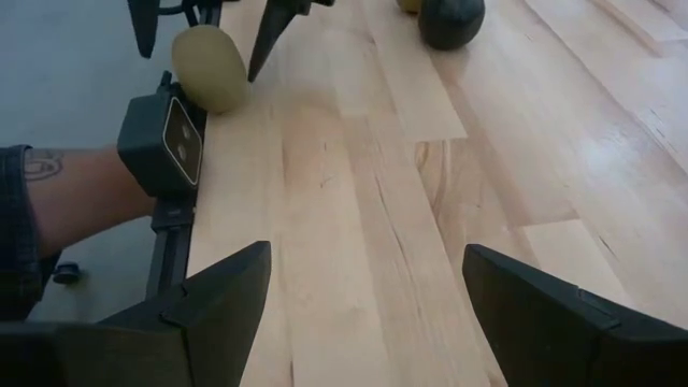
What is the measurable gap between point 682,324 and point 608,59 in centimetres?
25.0

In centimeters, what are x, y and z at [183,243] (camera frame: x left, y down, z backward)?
(9.4, 2.8, -20.6)

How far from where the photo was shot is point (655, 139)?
26.1cm

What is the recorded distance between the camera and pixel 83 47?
1.721m

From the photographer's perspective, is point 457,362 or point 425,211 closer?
point 457,362

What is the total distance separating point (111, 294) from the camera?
1.022 meters

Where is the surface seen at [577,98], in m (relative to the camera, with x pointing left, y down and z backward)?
(-0.197, -0.082, -0.288)

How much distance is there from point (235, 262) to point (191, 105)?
0.734 feet

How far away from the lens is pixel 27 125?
4.591 ft

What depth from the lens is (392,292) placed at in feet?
0.625

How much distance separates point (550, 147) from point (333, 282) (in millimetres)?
189

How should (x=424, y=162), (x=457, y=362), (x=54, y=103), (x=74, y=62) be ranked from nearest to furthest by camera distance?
(x=457, y=362) → (x=424, y=162) → (x=54, y=103) → (x=74, y=62)

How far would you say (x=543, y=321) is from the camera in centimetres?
7.1

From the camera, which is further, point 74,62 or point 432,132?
point 74,62

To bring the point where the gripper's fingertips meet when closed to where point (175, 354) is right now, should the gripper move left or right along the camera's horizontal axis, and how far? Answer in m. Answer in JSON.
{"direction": "left", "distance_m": 0.038}

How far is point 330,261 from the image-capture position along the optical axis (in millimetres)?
201

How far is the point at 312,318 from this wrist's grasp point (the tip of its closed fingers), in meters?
0.090

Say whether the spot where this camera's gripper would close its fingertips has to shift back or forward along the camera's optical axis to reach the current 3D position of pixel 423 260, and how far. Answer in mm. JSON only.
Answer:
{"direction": "forward", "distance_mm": 93}

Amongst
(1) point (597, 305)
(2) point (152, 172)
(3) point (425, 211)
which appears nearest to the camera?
(1) point (597, 305)

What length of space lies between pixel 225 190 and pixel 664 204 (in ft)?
0.947

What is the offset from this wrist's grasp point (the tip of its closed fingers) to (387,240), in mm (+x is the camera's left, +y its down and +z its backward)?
(-17, 8, -100)

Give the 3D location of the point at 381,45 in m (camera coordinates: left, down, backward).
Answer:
(-0.037, -0.143, -0.331)

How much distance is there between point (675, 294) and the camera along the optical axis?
19.1cm

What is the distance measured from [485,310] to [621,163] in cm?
22.9

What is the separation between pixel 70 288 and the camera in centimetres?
102.8

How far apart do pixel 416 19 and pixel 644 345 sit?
1.219 ft

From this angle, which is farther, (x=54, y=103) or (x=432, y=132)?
(x=54, y=103)
